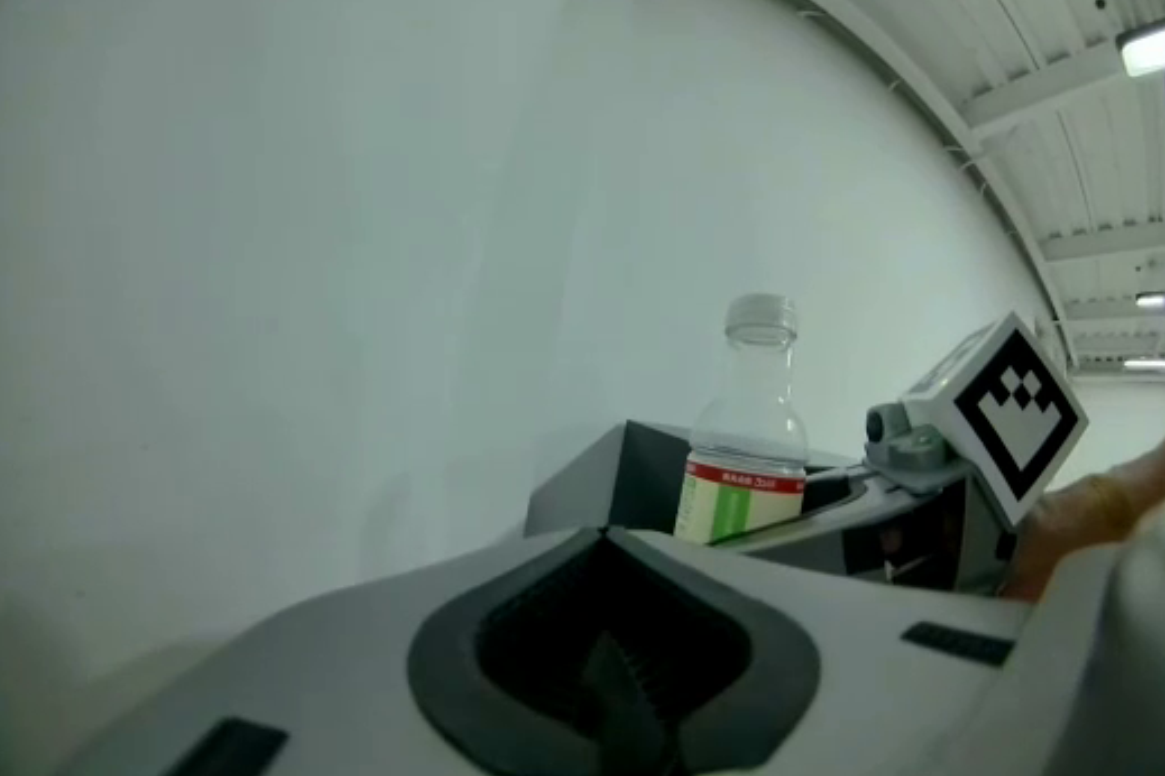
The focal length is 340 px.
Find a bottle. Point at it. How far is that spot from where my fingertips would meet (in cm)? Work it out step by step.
Where the fingertips would meet: at (617, 522), depth ≈ 11.0 cm
Bottle: at (750, 445), depth ≈ 15.6 cm
Forward = object depth − fingertip depth = 15.6 − 11.0 = 4.6 cm
Right of the fingertips ≈ 6.9 cm
Down from the fingertips ≈ -1.5 cm
Straight-line distance = √(forward² + right² + down²) = √(4.6² + 6.9² + (-1.5)²) = 8.4 cm
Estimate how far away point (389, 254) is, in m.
0.48
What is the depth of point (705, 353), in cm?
71.5
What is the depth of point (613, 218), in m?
0.66
